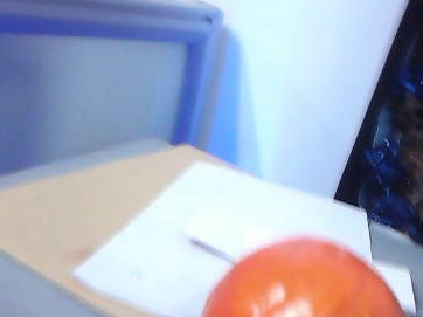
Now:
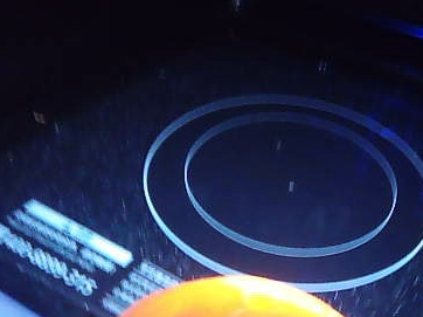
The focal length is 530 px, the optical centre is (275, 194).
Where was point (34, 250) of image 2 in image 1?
out of view
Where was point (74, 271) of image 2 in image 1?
out of view
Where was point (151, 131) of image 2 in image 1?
out of view
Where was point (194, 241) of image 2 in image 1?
out of view
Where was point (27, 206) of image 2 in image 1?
out of view
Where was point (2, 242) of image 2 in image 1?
out of view
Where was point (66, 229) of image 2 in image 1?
out of view
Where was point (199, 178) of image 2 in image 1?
out of view
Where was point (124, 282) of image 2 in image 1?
out of view
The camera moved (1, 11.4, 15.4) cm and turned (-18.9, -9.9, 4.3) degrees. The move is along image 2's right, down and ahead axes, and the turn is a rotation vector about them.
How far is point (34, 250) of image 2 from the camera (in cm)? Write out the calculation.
In image 1: out of view, so can't triangulate
Depth by eye ≈ 24.1 cm
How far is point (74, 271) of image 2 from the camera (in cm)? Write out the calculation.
In image 1: out of view, so can't triangulate
Depth by eye ≈ 23.6 cm
